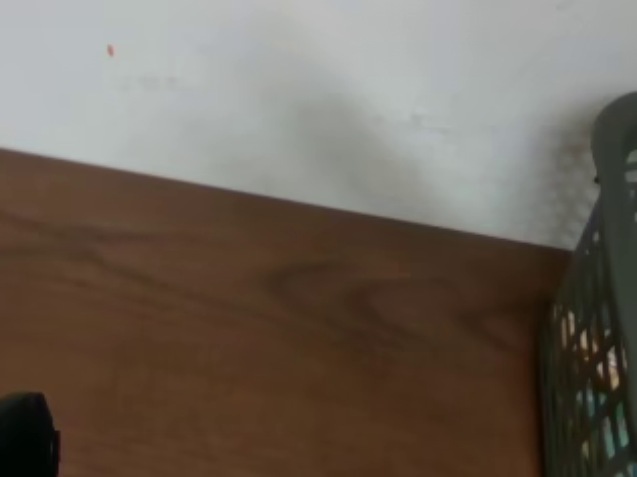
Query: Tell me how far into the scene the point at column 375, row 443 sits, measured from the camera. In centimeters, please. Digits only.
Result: 57.3
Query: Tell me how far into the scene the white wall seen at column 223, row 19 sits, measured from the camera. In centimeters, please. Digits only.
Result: 53.5
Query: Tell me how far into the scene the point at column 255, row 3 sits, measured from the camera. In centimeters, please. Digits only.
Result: 51.6
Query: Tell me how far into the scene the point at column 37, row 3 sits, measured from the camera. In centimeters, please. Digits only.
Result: 55.8
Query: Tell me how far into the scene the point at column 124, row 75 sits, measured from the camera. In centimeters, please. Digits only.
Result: 61.0
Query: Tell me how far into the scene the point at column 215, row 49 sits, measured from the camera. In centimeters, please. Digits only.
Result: 56.3
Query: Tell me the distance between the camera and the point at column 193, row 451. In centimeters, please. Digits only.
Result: 56.3
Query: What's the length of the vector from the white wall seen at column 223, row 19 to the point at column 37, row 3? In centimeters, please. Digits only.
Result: 16.2
